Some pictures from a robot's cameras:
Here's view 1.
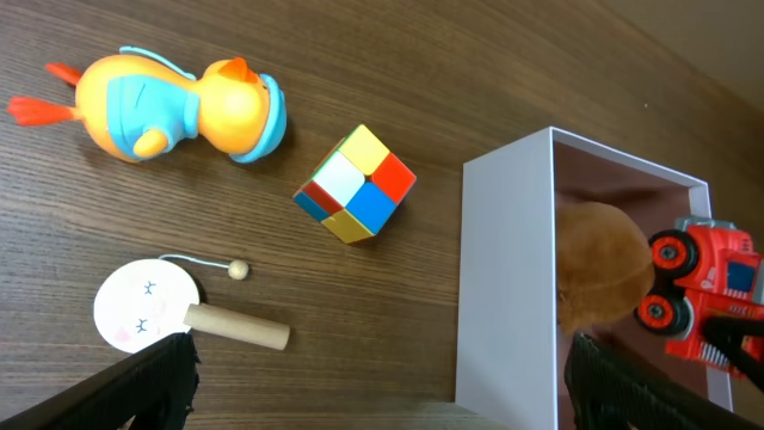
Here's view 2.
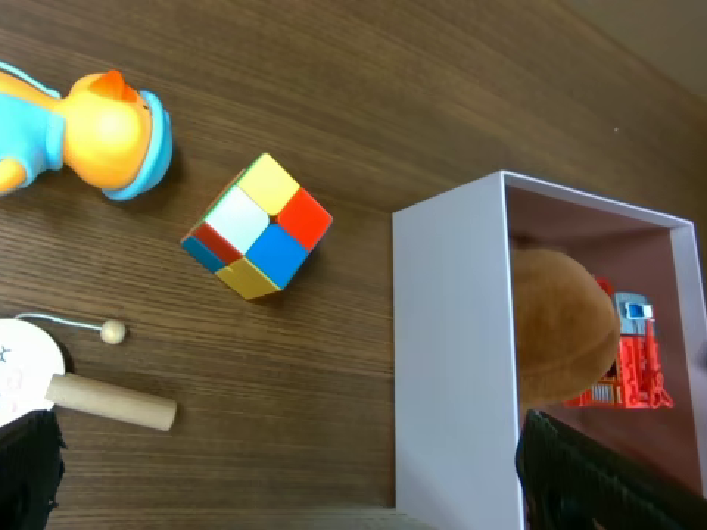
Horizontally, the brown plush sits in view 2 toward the right.
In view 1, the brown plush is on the right.
